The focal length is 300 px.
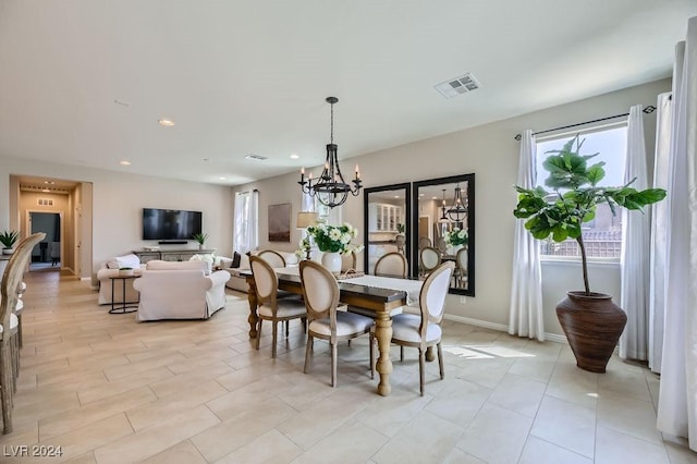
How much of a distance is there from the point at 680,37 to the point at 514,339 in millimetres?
3167

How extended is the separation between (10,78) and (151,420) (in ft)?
11.7

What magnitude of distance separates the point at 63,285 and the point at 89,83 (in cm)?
627

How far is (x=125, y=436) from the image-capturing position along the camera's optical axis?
1.88 meters

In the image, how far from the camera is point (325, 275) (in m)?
2.47

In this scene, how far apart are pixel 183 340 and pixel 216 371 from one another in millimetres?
1126

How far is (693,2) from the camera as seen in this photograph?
2021 millimetres

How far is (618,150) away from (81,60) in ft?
17.6

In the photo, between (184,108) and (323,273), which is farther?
(184,108)

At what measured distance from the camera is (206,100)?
347cm

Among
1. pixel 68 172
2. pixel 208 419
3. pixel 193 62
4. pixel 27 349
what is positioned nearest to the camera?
pixel 208 419

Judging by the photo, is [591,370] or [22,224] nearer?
[591,370]

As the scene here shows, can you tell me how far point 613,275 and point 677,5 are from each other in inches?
95.4

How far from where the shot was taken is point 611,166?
3299 millimetres

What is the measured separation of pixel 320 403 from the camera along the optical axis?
7.45ft

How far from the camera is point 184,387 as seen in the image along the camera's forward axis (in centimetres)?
250

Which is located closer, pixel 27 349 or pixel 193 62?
pixel 193 62

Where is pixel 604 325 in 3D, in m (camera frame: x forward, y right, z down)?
(2.69, 2.28, 0.83)

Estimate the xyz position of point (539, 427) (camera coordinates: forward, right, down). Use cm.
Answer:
(200, 127, 130)

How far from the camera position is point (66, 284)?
7.17m

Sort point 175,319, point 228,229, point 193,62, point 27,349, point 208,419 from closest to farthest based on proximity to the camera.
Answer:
point 208,419 < point 193,62 < point 27,349 < point 175,319 < point 228,229

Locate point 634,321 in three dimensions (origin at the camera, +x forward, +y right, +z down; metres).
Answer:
(3.01, 2.85, 0.89)

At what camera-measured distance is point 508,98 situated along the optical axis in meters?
3.40
